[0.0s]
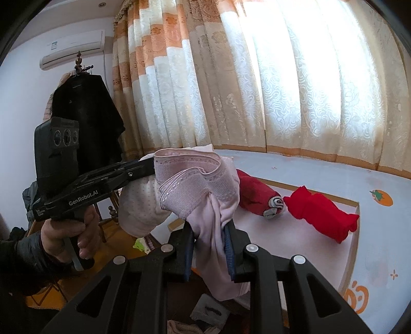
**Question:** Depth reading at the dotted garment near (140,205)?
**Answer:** 0.166 meters

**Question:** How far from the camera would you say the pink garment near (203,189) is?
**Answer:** 0.100 meters

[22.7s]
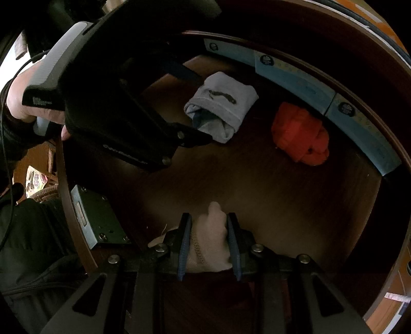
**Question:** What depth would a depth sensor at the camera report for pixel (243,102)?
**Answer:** 0.146 meters

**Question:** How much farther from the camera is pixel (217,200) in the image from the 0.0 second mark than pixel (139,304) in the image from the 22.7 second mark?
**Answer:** 0.061 meters

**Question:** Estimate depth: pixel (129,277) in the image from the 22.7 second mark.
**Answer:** 0.064 meters

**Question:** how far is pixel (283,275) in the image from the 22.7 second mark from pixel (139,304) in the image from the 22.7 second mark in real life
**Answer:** 0.067 meters

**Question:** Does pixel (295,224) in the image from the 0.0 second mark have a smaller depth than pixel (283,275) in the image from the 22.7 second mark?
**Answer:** no

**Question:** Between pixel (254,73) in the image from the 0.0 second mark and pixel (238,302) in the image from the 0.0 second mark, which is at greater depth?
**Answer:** pixel (254,73) in the image from the 0.0 second mark

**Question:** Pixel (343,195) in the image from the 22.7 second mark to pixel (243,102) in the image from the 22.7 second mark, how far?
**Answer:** 0.159 meters

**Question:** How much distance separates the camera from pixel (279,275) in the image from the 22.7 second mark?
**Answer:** 0.054 meters

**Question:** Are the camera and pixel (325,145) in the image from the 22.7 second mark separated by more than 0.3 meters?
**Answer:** no

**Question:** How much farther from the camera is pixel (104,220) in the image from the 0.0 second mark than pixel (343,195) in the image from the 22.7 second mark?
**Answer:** 1.158 meters

